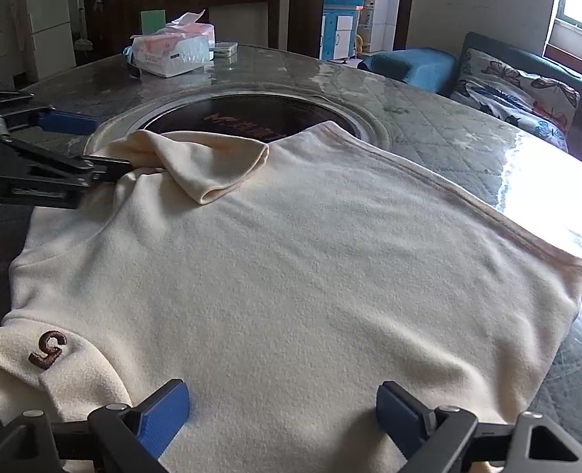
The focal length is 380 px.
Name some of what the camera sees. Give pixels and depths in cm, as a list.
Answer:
- cream sweater (293, 270): 21.3 cm
- tissue pack (174, 51): 53.4 cm

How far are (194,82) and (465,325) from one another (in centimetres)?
49.9

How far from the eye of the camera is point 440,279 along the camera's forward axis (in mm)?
213

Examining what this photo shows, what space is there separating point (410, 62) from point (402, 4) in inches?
34.29

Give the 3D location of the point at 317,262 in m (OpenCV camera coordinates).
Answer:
(0.015, 0.015, 0.220)

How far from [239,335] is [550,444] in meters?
0.14

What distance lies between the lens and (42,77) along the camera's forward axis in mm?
3232

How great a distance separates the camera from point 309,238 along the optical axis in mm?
236

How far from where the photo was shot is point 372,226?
0.821ft

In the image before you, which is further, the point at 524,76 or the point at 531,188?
the point at 524,76

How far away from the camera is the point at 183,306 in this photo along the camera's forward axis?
7.13 inches

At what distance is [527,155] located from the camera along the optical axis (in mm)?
411

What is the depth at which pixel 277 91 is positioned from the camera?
0.50m

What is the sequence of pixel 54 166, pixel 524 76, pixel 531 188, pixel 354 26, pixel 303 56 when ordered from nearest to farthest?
pixel 54 166 → pixel 531 188 → pixel 303 56 → pixel 524 76 → pixel 354 26

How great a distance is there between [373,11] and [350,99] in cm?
412.1

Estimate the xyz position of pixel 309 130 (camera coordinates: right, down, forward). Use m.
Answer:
(0.018, -0.104, 0.365)

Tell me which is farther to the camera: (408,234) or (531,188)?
(531,188)

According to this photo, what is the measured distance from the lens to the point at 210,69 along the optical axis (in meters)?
0.59
